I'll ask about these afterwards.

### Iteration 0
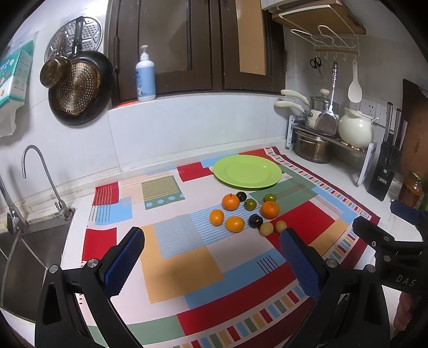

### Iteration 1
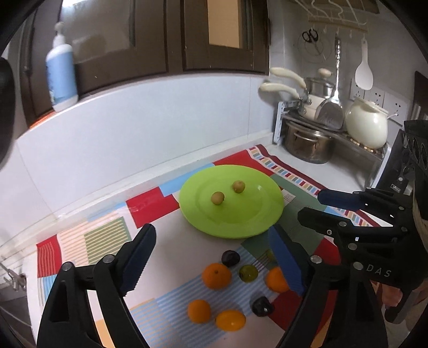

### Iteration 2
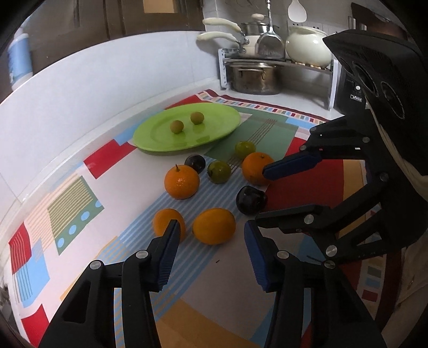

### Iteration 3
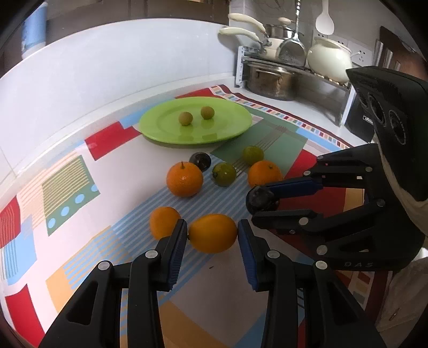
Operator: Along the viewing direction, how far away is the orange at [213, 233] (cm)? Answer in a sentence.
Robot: The camera sees the orange at [213, 233] at a depth of 11.3 centimeters.
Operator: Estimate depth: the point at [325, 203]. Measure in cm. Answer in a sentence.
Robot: The point at [325, 203] appears at a camera distance of 17.9 centimeters.
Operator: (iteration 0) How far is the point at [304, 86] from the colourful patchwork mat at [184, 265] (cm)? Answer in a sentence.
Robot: The point at [304, 86] and the colourful patchwork mat at [184, 265] are 86.4 centimeters apart.
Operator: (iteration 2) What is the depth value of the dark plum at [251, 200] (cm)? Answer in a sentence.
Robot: Relative to the camera, the dark plum at [251, 200] sits at a depth of 15.1 centimeters.
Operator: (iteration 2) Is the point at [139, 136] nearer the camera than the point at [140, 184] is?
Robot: Nope.
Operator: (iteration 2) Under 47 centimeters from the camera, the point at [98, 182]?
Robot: Yep.
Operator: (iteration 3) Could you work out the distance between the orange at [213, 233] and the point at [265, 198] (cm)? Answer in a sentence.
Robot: The estimated distance from the point at [265, 198] to the orange at [213, 233] is 5.7 centimeters.
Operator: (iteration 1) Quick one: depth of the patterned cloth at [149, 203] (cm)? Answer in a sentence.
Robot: The patterned cloth at [149, 203] appears at a camera distance of 33.8 centimeters.
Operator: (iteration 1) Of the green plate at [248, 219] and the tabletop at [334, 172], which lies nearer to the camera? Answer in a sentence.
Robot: Depth-wise, of the green plate at [248, 219] and the tabletop at [334, 172], the nearer is the green plate.
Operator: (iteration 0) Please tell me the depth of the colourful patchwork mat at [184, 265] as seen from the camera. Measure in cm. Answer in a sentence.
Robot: The colourful patchwork mat at [184, 265] has a depth from the camera of 25.6 centimeters.
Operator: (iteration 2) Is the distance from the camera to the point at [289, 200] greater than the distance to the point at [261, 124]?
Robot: Nope.
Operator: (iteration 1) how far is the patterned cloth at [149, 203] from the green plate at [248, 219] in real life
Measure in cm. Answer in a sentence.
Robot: The segment joining the green plate at [248, 219] and the patterned cloth at [149, 203] has a length of 21.0 centimeters.
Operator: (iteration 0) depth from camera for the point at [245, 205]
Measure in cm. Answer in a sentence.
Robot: Measured from the camera, the point at [245, 205] is 37.0 centimeters away.
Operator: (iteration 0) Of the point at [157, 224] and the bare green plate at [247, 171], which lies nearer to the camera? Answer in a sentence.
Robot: The point at [157, 224] and the bare green plate at [247, 171] differ in depth, and the closer of them is the point at [157, 224].
